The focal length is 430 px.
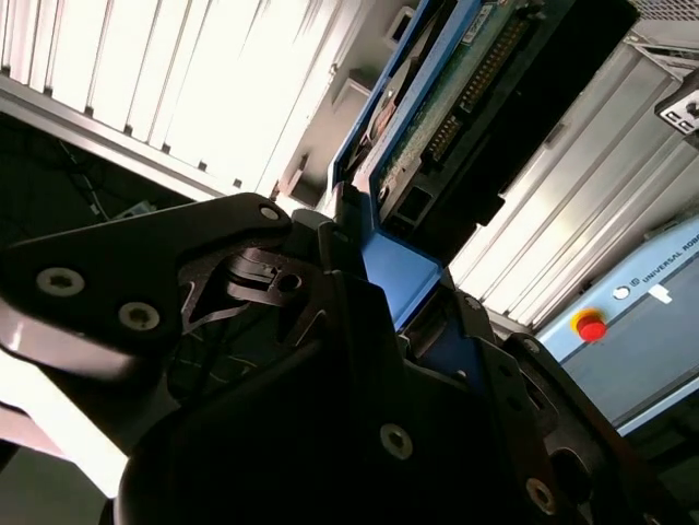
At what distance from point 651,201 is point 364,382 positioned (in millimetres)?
517

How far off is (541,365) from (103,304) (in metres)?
0.105

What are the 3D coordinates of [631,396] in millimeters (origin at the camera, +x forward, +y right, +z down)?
(573, 381, 182)

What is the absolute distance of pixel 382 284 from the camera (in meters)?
0.129

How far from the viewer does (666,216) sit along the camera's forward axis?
1.547 feet

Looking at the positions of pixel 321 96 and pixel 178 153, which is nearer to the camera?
pixel 321 96

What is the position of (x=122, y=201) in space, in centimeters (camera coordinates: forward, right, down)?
(138.3, -72.5, -18.9)

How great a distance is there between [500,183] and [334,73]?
335mm

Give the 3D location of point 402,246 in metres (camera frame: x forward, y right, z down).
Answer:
(0.123, 0.016, -0.004)

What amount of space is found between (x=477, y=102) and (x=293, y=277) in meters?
0.066

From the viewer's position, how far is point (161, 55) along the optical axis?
0.401 meters

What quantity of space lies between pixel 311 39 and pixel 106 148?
239 millimetres

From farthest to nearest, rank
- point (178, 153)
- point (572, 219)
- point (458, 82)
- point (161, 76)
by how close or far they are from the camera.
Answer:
point (572, 219), point (178, 153), point (161, 76), point (458, 82)

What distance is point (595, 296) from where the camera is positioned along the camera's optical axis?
1.593ft

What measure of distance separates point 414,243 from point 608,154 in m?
0.413

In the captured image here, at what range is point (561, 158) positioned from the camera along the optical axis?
44.3 centimetres

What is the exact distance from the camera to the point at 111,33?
0.392 m

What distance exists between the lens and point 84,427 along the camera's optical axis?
63 millimetres

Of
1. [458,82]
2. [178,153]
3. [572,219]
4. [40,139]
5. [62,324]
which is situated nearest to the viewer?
[62,324]

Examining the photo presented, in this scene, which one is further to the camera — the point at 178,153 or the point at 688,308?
the point at 688,308

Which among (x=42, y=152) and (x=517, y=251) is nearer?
(x=517, y=251)

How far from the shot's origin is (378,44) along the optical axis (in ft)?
1.271

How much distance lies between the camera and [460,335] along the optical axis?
113mm
